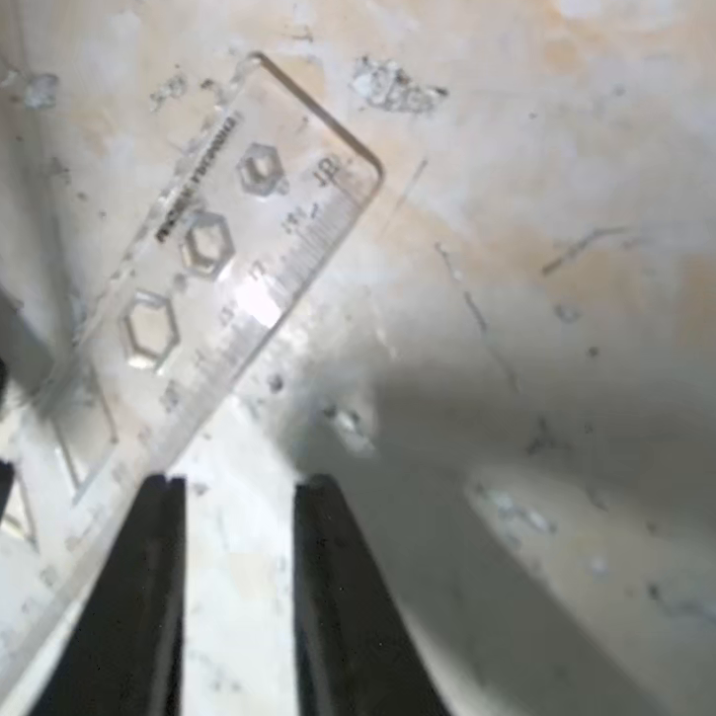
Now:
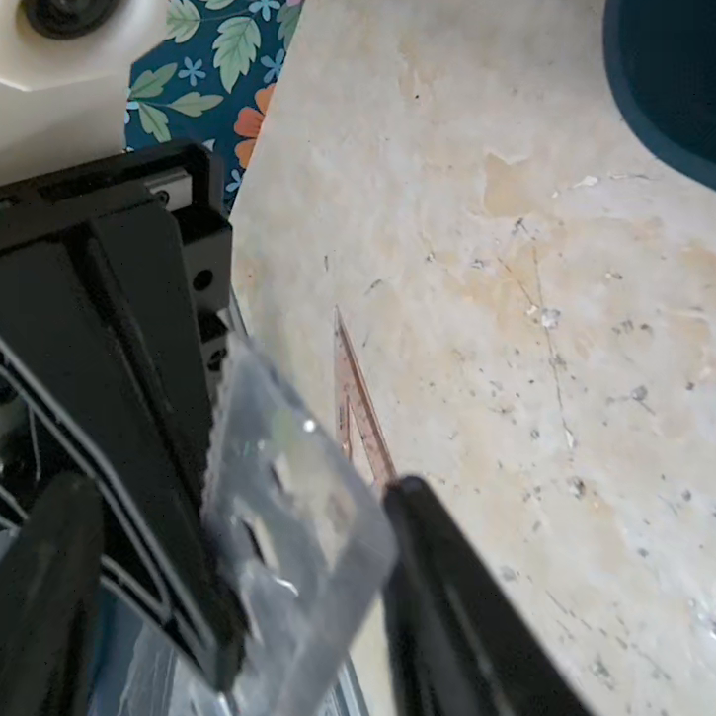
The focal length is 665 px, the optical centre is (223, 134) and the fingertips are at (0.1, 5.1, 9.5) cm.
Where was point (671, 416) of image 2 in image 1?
[250, 246]
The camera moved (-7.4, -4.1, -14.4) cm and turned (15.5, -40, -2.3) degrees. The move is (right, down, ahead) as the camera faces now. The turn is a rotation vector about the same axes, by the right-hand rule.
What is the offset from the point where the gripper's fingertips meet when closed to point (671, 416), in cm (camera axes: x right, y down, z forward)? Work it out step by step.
Same point in image 1: (250, 246)
Lens distortion: small
Without the rotation = (250, 246) rotated by (-15.5, 40, 2.3) degrees = (860, 552)
Parallax in x = 860 - 671 = 189 px
Pixels from centre = 860 - 223 = 637 px
Depth = (focal length * move right - pixels from centre * move ahead) / parallax = (665 * (-7.4) - 637 * (-14.4)) / 189 = (-4921 - (-9172.8)) / 189 = 4251.8 / 189 = 22.5 cm
Right of the camera ~ 15.1 cm
Down from the camera ~ 8.9 cm
Offset = (right, down, depth) - fingertips = (15.1, 8.9, 22.5) - (0.1, 5.1, 9.5) = (15.0, 3.8, 13.0) cm
Between the fingers? no
